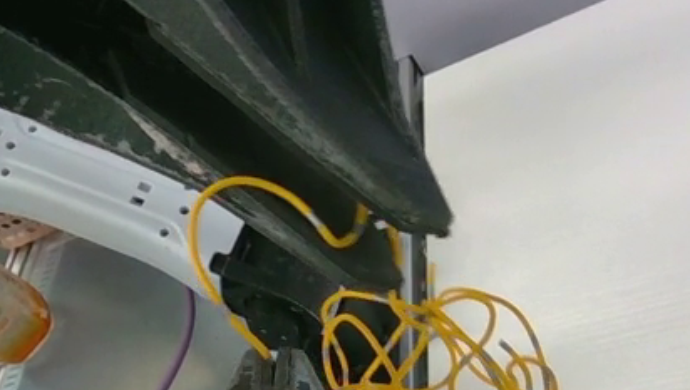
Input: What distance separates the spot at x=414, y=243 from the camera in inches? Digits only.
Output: 22.5
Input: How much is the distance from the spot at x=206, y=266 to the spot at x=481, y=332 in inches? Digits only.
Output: 7.6
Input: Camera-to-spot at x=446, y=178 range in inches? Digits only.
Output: 23.6
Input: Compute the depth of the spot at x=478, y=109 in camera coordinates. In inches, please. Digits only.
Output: 24.8
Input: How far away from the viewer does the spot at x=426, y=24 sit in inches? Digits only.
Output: 27.8
